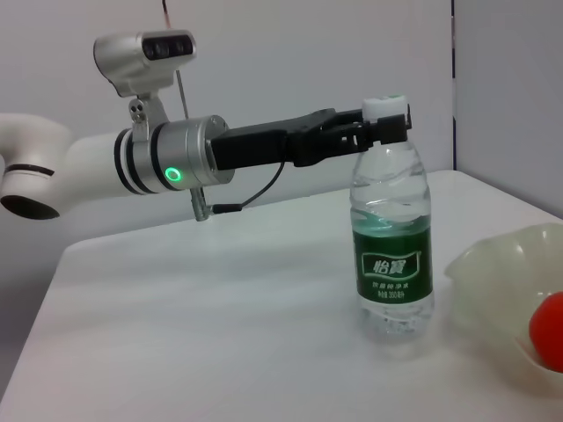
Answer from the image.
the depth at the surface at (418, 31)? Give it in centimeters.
76.7 cm
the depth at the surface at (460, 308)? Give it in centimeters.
41.6 cm
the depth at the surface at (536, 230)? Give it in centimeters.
48.0 cm
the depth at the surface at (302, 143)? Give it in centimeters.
40.2 cm
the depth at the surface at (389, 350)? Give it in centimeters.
43.6 cm
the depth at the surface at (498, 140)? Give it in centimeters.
72.9 cm
